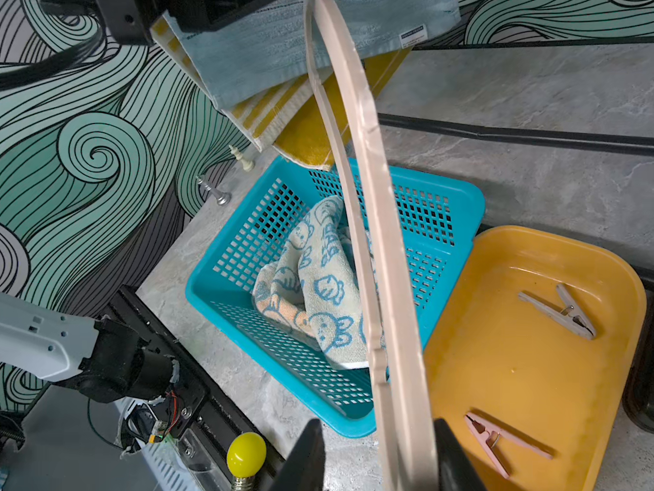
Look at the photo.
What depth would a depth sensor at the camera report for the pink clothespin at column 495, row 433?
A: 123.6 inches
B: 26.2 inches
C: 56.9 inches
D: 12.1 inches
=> D
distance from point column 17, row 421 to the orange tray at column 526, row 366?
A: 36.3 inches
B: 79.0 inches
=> A
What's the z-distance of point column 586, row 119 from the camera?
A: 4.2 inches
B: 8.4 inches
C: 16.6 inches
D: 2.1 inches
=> C
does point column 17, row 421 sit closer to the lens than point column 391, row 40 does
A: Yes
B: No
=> B
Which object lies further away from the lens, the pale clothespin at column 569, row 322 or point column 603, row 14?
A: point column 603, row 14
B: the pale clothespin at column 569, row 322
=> A
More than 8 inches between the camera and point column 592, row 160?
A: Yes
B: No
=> A
